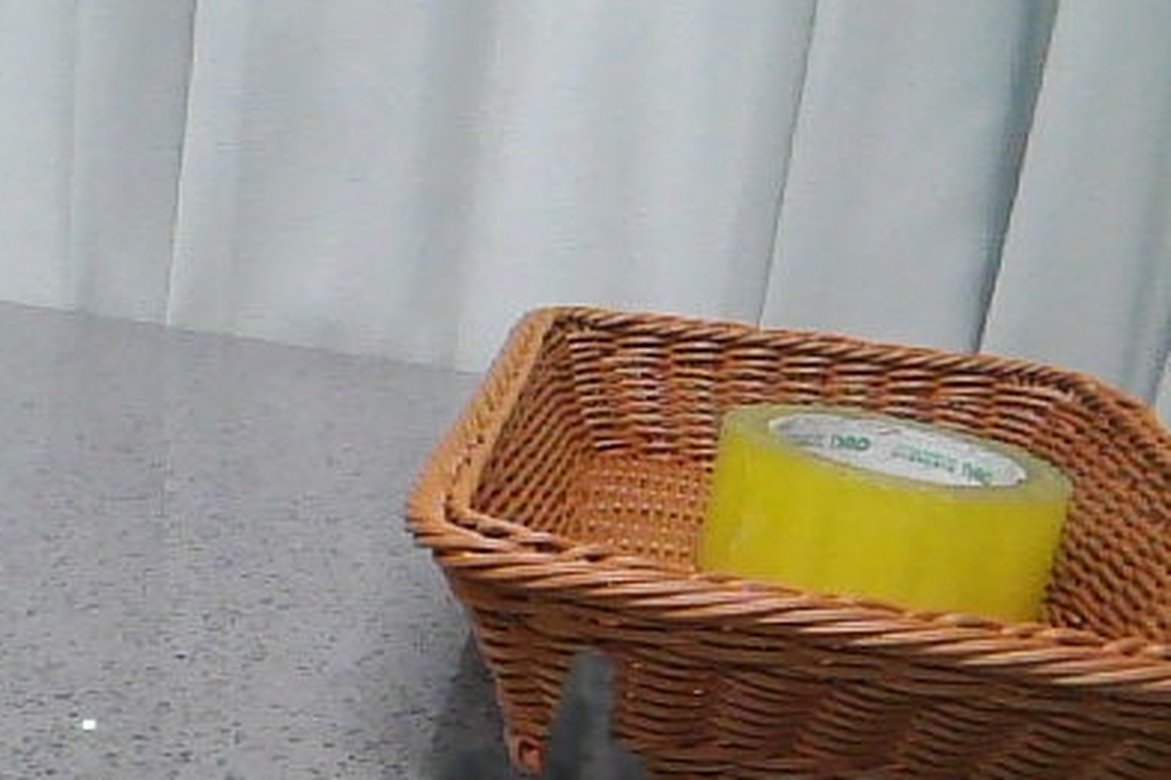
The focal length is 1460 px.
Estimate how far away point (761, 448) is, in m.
0.443
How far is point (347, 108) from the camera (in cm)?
75.4
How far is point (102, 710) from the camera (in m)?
0.365
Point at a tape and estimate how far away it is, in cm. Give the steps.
Position in the image: (832, 498)
Opposite edges: (714, 480), (1058, 541)
Span in pixels = √((1058 − 714)² + (541 − 480)²) = 349 px
Physical span ≈ 10.4 cm
Depth = focal length × physical span / span in pixels = 1460 × 10.4 / 349 = 43.5 cm
